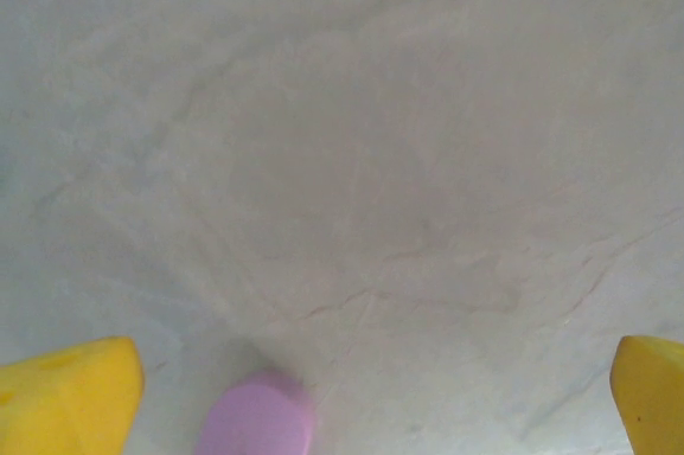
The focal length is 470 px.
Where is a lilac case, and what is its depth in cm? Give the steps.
Position in the image: (253, 422)
Opposite edges: (206, 418), (315, 418)
Size in the image = 315 - 206 = 109 px
Physical size ≈ 4.1 cm
Distance from the camera = focal length * physical size / size in the image = 470 * 4.1 / 109 = 17.7 cm
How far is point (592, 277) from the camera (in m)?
0.19
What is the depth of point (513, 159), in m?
0.20
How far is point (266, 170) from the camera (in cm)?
20.3
